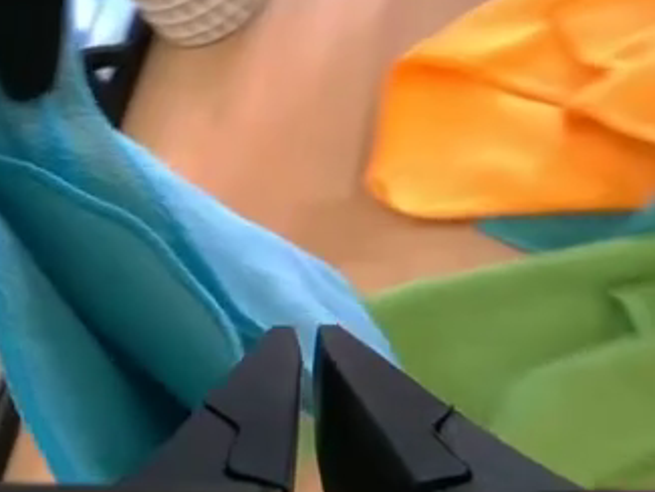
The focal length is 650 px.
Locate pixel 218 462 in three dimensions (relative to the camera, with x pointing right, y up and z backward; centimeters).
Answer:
(-1.0, -2.1, -6.1)

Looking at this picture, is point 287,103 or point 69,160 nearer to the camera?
point 69,160

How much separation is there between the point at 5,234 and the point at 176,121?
0.457 meters

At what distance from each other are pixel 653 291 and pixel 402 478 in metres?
0.318

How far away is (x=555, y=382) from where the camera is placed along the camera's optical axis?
1.099 feet

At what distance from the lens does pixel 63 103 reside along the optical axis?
0.145 meters

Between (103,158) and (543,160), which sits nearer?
(103,158)

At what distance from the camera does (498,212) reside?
0.408 meters

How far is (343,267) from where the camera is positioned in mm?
435

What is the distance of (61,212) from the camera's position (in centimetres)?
13.0

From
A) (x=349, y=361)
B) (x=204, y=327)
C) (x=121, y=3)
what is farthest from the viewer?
(x=121, y=3)

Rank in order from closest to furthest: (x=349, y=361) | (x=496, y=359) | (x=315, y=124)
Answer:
(x=349, y=361)
(x=496, y=359)
(x=315, y=124)

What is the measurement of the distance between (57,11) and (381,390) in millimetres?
113

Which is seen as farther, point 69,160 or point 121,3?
point 121,3

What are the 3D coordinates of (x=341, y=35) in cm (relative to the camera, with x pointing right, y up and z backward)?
(1.0, 17.2, -53.8)

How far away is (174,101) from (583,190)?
1.166 ft

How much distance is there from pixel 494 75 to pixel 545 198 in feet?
0.328

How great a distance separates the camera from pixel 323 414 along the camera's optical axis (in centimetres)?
9.5

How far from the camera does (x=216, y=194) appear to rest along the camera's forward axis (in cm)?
50.8

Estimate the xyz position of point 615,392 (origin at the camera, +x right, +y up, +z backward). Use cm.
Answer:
(13.4, -6.9, -32.5)

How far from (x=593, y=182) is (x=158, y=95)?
1.258 ft

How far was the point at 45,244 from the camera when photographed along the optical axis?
5.21 inches

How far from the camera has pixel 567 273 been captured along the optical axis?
365 mm
